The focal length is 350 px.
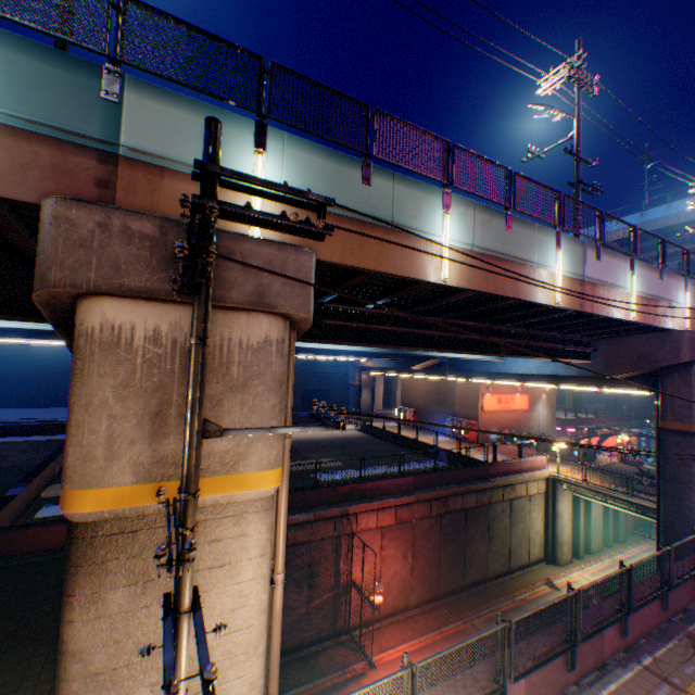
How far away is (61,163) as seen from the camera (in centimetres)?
555

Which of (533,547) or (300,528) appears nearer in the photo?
(300,528)

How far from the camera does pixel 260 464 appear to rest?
6.16 m

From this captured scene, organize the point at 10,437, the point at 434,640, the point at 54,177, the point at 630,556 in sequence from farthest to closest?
the point at 10,437
the point at 630,556
the point at 434,640
the point at 54,177

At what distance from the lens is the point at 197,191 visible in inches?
255

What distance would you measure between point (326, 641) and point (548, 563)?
55.4 feet

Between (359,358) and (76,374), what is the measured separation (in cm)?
3386

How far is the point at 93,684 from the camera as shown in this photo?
5.02 m

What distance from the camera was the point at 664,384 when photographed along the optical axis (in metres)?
16.3

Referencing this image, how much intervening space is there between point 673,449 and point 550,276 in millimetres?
11693

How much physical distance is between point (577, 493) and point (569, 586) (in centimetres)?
2002

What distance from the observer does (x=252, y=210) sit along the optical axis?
438 cm

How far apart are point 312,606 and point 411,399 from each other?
92.0 ft

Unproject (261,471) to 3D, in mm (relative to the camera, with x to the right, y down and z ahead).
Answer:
(-1533, 2208, 6172)

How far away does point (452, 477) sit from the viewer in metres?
20.7

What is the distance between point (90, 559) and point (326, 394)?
49.4m

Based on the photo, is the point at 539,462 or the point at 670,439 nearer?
the point at 670,439

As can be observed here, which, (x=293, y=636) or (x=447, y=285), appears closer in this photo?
(x=447, y=285)

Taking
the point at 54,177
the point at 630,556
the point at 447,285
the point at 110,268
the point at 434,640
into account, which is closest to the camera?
the point at 110,268

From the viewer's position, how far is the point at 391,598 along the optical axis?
18250 millimetres

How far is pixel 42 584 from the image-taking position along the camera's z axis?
33.7 feet

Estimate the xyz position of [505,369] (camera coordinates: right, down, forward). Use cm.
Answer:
(1056, 149, 2323)

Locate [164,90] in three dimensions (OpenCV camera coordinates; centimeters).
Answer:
(-328, -461, 624)
